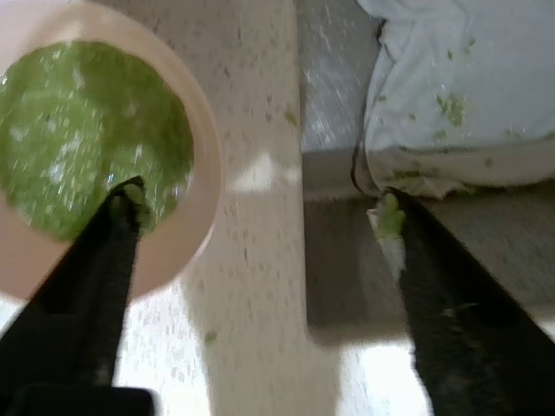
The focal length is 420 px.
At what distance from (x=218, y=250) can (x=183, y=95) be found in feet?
0.275

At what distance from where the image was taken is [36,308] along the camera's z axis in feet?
0.243

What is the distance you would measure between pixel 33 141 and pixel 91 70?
0.142 ft

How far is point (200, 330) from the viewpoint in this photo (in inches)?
9.28

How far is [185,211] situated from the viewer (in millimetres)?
196

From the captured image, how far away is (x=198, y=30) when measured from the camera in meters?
0.187

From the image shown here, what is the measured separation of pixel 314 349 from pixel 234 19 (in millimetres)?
188

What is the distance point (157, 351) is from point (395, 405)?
0.514ft

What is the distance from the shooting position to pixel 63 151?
0.610ft

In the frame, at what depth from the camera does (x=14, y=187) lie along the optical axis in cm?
18.6

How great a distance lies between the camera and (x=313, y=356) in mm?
256

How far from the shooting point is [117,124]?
0.188 meters

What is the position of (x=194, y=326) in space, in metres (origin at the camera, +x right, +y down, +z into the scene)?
(-0.048, 0.068, 0.234)

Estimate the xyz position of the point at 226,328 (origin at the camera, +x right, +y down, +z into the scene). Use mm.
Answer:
(-30, 69, 239)

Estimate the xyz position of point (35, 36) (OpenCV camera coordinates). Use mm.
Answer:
(-105, -75, 169)

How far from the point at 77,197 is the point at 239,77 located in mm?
97

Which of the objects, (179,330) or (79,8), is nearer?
(79,8)

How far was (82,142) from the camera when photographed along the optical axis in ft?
0.612

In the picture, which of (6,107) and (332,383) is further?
(332,383)

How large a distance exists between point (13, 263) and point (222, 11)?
0.491ft

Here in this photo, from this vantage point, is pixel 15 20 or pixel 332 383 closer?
pixel 15 20
